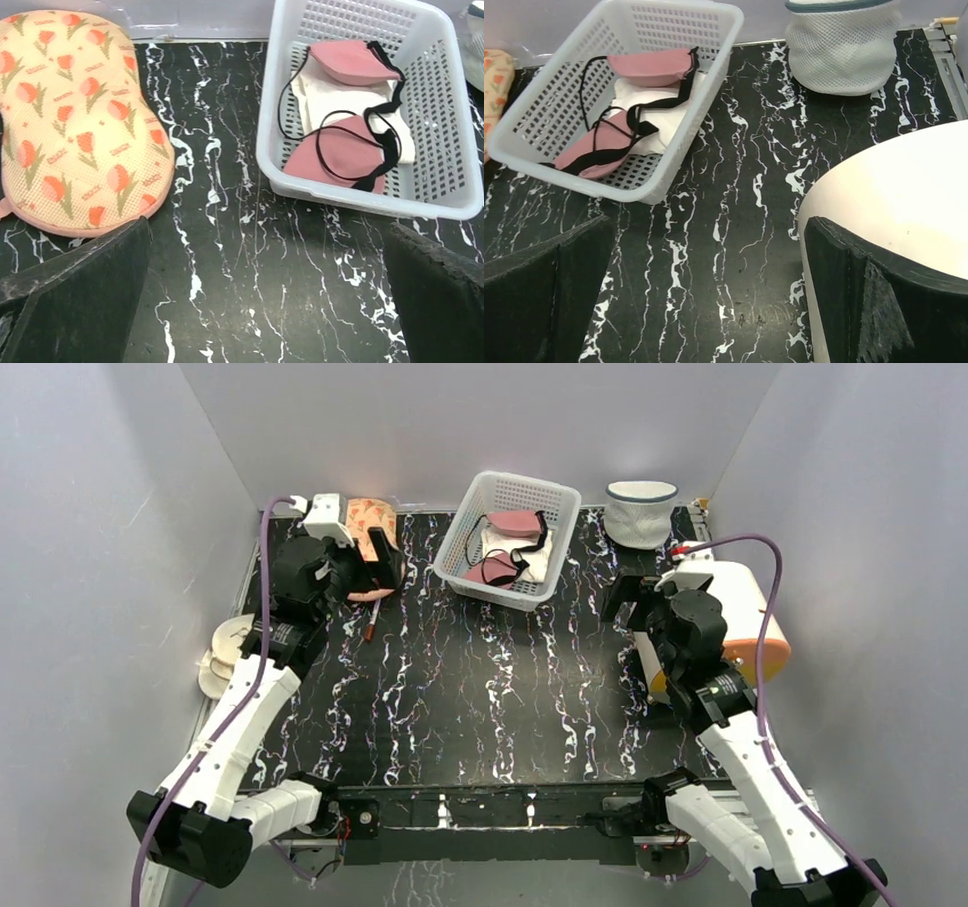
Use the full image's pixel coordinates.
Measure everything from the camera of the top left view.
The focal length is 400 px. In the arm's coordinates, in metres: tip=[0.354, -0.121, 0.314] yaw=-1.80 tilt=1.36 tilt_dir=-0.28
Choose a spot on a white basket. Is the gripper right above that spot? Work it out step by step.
White basket: at (374, 200)
Going straight down, the gripper lands at: (198, 330)
Error right in the image ≈ 0.159 m
Error up in the image ≈ 0.120 m
Image right, in the arm's axes = (cos(yaw), sin(yaw)) = (cos(-1.80), sin(-1.80)) = (-0.227, -0.974)
Image up, in the arm's axes = (-sin(yaw), cos(yaw)) = (0.974, -0.227)
Move = error right * image right + error up * image up = 0.159 * (-0.227, -0.974) + 0.120 * (0.974, -0.227) = (0.081, -0.182) m
Target = tip + move = (0.354, -0.121) + (0.081, -0.182) = (0.435, -0.303) m
Distance to move = sqrt(0.081^2 + (-0.182)^2) = 0.199 m
Lined up (within 0.02 m)? 0.199 >= 0.02, so no
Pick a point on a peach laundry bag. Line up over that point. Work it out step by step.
Peach laundry bag: at (66, 115)
Going straight down, the gripper lands at: (198, 330)
Error right in the image ≈ -0.167 m
Error up in the image ≈ 0.206 m
Image right, in the arm's axes = (cos(yaw), sin(yaw)) = (cos(-1.80), sin(-1.80)) = (-0.227, -0.974)
Image up, in the arm's axes = (-sin(yaw), cos(yaw)) = (0.974, -0.227)
Move = error right * image right + error up * image up = -0.167 * (-0.227, -0.974) + 0.206 * (0.974, -0.227) = (0.239, 0.116) m
Target = tip + move = (0.354, -0.121) + (0.239, 0.116) = (0.593, -0.005) m
Distance to move = sqrt(0.239^2 + 0.116^2) = 0.266 m
Lined up before the move (within 0.02 m)? 0.266 >= 0.02, so no
